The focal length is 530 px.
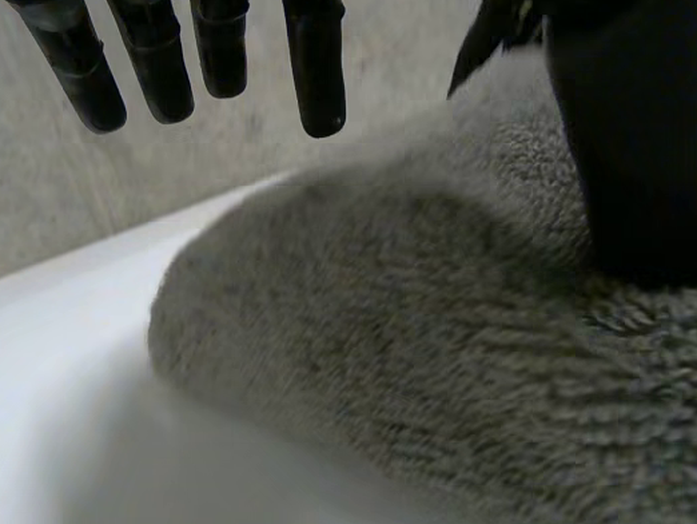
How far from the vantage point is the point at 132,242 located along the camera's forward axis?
0.52 metres

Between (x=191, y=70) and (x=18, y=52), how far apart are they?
0.585 feet

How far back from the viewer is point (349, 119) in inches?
29.54

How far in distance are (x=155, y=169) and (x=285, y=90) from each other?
0.674 feet

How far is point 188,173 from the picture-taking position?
61.0 cm

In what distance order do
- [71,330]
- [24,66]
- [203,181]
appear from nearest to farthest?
[71,330], [24,66], [203,181]

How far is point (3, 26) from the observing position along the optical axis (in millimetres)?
478

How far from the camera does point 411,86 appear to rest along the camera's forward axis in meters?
0.82

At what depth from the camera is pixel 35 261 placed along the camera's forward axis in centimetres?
51.6

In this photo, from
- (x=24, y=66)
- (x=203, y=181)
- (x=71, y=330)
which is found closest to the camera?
(x=71, y=330)

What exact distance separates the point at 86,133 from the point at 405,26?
1.646 feet

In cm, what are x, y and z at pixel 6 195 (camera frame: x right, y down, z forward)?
(-33.8, -6.5, 49.5)

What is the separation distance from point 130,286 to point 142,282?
1.0cm

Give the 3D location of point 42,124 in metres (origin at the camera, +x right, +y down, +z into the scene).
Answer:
(-0.309, -0.138, 0.508)

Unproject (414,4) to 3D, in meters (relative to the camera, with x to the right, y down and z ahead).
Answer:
(0.102, -0.397, 0.806)

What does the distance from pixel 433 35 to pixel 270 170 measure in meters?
0.38

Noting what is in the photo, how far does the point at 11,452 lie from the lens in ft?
0.76

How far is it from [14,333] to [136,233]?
0.21m

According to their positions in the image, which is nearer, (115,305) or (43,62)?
(115,305)

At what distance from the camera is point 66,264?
0.49m

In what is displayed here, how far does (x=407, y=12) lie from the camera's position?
79.8 centimetres
